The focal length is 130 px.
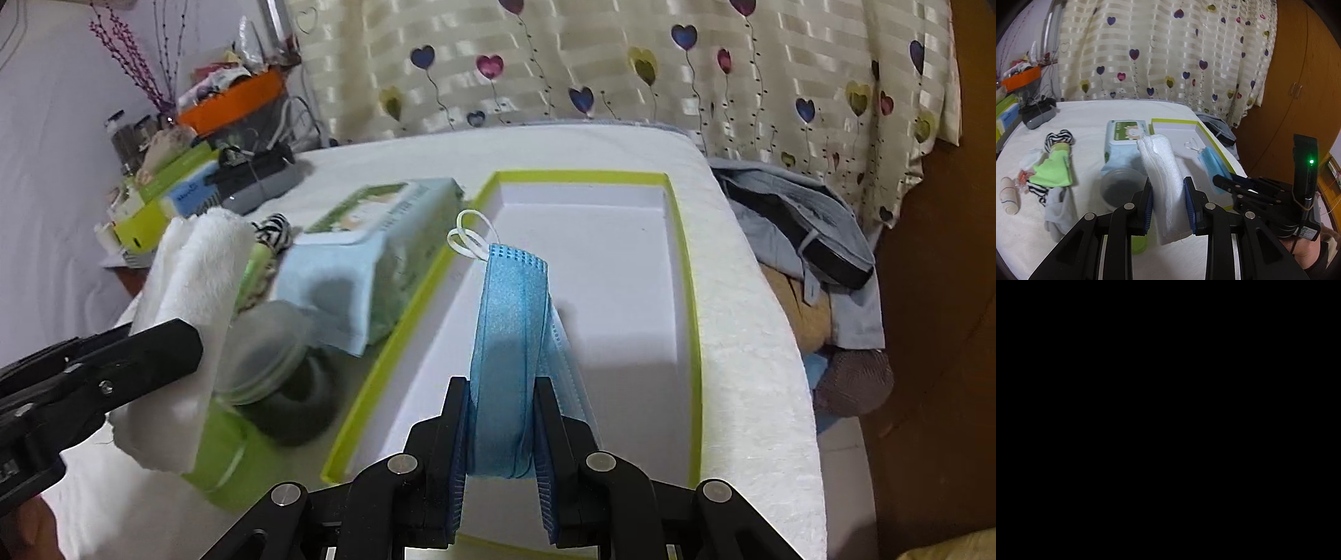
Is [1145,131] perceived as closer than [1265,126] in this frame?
Yes

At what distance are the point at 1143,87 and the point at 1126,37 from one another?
0.313 m

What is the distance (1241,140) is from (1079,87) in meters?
1.198

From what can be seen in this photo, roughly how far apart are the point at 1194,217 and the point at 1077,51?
0.721 metres

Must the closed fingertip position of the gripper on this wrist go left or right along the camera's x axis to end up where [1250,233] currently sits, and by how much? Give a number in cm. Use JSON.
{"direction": "right", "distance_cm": 4.3}

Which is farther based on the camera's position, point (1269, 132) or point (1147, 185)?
point (1269, 132)

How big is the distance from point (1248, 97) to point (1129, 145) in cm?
92.8

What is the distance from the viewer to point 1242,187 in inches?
6.05

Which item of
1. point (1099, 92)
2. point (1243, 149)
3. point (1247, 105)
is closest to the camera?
point (1099, 92)

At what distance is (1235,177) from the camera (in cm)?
18.5

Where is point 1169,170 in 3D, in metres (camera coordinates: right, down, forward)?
(0.001, 0.019, 0.107)

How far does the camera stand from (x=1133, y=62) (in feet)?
1.938

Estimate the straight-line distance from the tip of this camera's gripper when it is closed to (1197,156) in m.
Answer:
0.211

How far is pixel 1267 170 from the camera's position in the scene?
0.771 m

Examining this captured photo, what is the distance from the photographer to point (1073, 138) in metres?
0.289

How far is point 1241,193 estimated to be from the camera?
0.435 ft

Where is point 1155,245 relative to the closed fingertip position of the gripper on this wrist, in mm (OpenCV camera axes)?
(-19, 113, 27)

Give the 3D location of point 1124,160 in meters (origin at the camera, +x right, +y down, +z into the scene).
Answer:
(-0.070, 0.022, 0.207)

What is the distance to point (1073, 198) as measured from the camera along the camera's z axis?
17.9 centimetres

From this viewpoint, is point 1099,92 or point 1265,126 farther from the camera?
point 1265,126

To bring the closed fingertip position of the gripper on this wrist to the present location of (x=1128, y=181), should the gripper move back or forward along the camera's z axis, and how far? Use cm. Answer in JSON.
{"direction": "forward", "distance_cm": 4.7}

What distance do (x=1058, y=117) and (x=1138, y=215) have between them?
48.7 cm

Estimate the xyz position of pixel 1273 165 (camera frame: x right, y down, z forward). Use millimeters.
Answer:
(749, 137, 716)

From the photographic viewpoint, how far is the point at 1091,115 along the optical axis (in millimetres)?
389

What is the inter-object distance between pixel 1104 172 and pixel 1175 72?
0.672m

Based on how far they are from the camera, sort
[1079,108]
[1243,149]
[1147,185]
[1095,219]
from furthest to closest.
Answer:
1. [1243,149]
2. [1079,108]
3. [1147,185]
4. [1095,219]

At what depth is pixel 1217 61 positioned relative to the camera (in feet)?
2.214
